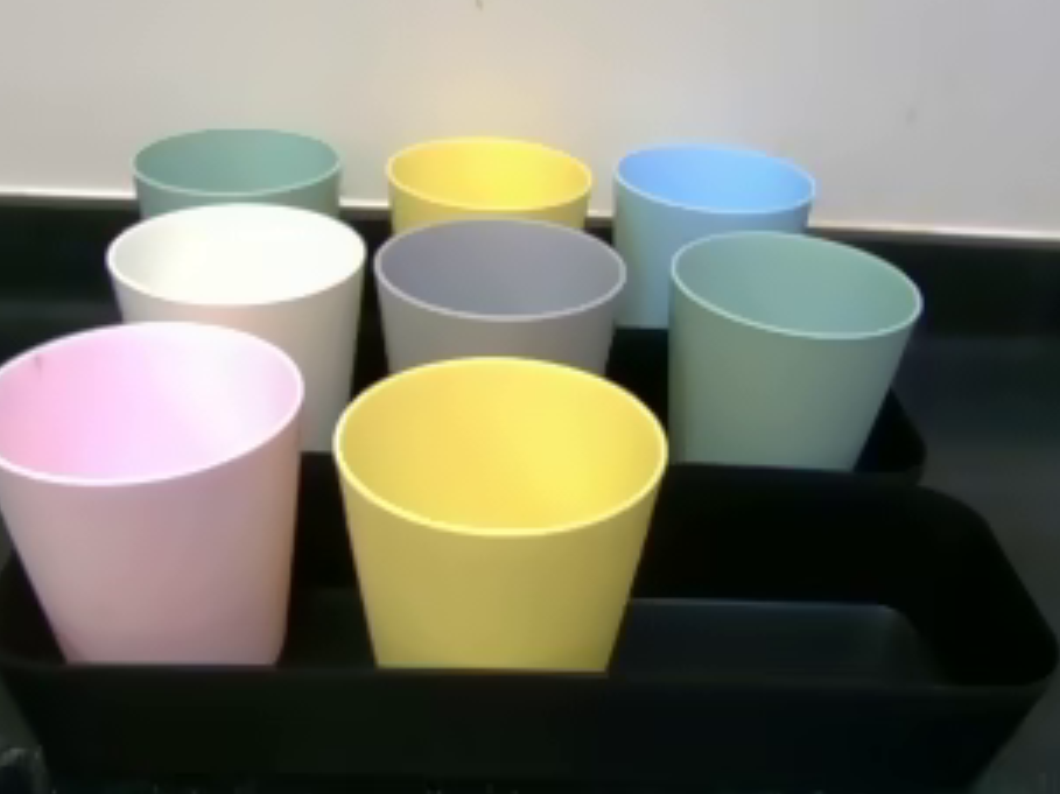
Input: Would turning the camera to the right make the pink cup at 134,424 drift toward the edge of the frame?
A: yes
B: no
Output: A
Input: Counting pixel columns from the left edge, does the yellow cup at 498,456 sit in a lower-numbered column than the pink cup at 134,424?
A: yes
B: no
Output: B
